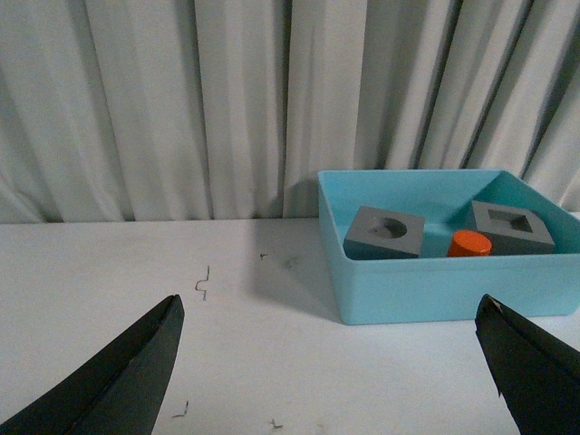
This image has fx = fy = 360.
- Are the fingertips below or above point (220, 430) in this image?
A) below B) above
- B)
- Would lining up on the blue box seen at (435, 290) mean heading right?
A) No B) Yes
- B)
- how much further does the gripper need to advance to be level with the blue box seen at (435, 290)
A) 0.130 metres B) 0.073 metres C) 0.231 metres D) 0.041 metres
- C)
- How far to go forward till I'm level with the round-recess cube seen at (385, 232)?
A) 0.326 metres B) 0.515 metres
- A)
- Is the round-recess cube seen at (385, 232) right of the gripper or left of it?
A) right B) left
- A)
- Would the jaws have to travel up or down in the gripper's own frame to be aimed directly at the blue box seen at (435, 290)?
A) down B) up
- A)
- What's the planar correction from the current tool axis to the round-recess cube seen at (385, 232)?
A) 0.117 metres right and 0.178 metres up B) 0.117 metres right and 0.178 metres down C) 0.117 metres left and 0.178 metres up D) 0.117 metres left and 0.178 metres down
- B)
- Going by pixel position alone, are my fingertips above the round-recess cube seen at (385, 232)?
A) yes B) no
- B)
